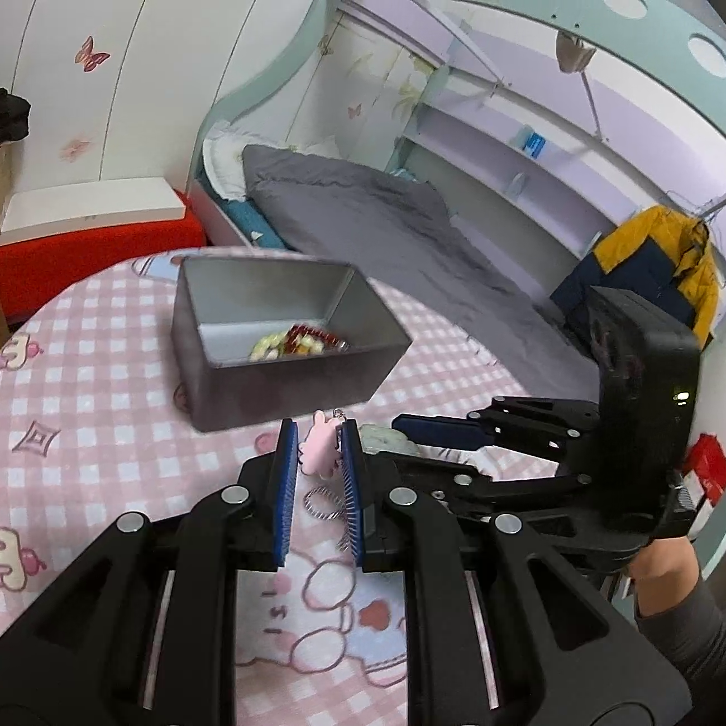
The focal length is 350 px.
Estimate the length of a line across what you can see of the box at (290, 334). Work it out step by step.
True span ≈ 11.4 cm
Endpoints: (279, 256), (302, 415)
Span in pixels = √((302 − 279)² + (415 − 256)²) = 161 px
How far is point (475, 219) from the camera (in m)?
1.561
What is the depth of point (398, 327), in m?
0.241
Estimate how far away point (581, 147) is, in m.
1.040
